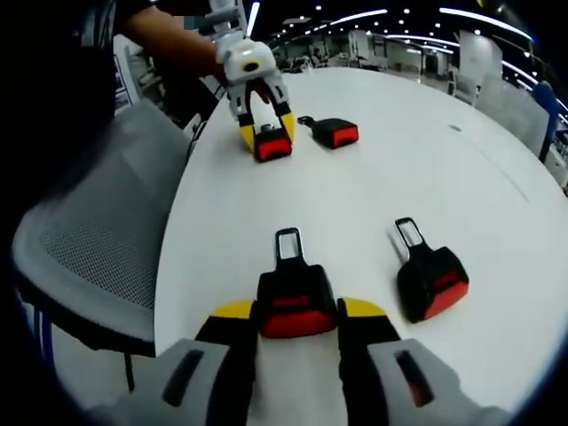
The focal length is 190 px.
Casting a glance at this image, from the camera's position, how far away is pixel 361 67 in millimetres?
3423

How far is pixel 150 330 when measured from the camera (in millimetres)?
122

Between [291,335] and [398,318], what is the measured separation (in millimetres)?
76

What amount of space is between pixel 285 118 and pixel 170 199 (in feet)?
0.753

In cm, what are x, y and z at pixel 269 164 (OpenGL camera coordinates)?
(-2.9, 7.4, -25.3)

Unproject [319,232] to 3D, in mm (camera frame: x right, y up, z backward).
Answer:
(26, -13, -165)

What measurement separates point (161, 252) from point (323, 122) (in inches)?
11.46

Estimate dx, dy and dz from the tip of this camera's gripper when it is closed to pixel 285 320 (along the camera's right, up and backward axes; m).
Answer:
(-0.007, 0.000, 0.025)

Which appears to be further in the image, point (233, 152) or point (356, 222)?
point (233, 152)

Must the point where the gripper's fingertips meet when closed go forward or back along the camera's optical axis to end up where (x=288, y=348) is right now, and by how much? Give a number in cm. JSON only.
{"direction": "back", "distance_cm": 2.1}

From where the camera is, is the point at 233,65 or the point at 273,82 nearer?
the point at 233,65

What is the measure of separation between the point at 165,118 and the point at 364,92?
602 millimetres

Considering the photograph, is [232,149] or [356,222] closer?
[356,222]

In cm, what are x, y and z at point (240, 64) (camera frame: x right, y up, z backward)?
(-6.8, 21.3, -18.8)

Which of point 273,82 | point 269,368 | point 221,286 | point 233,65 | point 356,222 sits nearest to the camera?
point 269,368

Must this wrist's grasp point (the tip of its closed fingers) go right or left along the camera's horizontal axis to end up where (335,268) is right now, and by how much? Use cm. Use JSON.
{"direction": "right", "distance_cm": 3.2}

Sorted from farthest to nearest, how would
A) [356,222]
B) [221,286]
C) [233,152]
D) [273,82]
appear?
[233,152], [273,82], [356,222], [221,286]

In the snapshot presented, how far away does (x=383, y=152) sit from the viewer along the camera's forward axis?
23.5cm

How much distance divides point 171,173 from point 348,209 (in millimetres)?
309

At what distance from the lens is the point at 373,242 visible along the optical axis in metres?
0.148

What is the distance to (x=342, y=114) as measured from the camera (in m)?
0.358

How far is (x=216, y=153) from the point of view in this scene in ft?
1.044

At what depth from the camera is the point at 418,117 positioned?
0.326 metres

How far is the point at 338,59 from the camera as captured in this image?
368.8 cm

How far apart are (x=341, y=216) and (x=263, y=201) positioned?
0.282ft

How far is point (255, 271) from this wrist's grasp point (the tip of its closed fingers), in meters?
0.044

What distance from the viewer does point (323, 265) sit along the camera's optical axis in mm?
143
